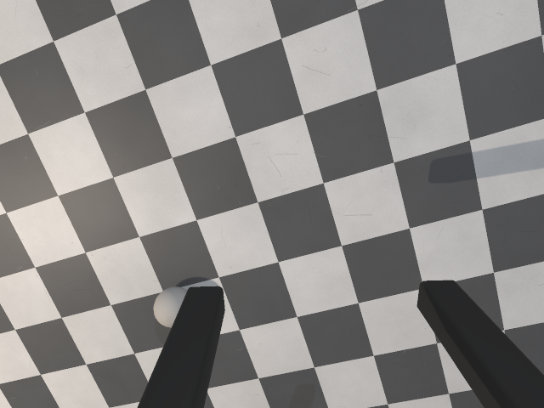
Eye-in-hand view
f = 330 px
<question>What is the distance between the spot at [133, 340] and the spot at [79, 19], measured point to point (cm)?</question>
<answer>About 21.8 cm</answer>
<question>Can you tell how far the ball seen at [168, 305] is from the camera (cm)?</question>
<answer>About 21.3 cm</answer>
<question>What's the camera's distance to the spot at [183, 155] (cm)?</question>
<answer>About 21.0 cm</answer>
